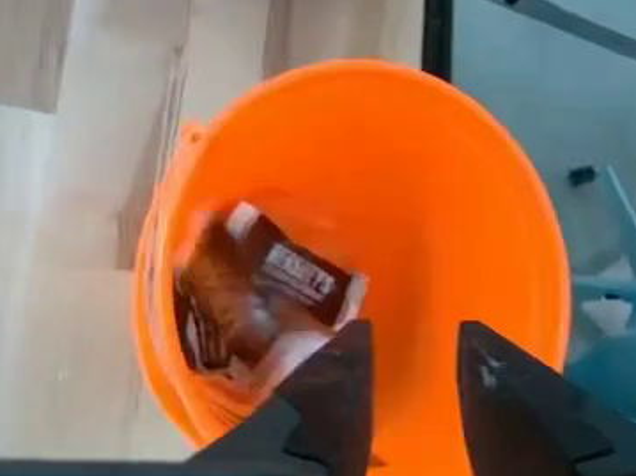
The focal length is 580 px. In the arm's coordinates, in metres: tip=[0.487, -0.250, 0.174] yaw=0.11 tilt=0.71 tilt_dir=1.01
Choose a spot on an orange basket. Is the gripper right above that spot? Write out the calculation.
Orange basket: at (509, 193)
Spot straight below the gripper: (212, 355)
Error right in the picture ≈ 0.083 m
Error up in the picture ≈ 0.059 m
Picture right, in the arm's axes = (cos(yaw), sin(yaw)) = (cos(0.11), sin(0.11)) = (0.994, 0.110)
Picture up, in the arm's axes = (-sin(yaw), cos(yaw)) = (-0.110, 0.994)
Move = error right * picture right + error up * picture up = 0.083 * (0.994, 0.110) + 0.059 * (-0.110, 0.994) = (0.076, 0.068) m
Goal = tip + move = (0.487, -0.250) + (0.076, 0.068) = (0.563, -0.182) m
Distance to move = sqrt(0.076^2 + 0.068^2) = 0.102 m
Lined up (within 0.02 m)? 0.102 >= 0.02, so no
